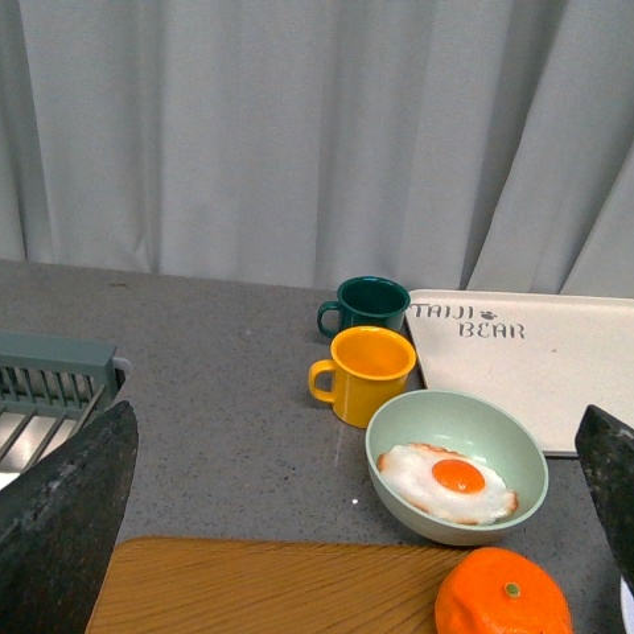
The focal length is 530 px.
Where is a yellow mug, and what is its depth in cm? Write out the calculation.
Location: (371, 363)
Edges: (333, 407), (395, 333)
Apparent span = √((395 − 333)² + (407 − 333)²) = 97 px
True span ≈ 9.0 cm
Depth = focal length × true span / apparent span = 530 × 9.0 / 97 = 49.2 cm
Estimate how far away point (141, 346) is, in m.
0.581
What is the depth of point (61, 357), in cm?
55.0
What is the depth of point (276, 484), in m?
0.430
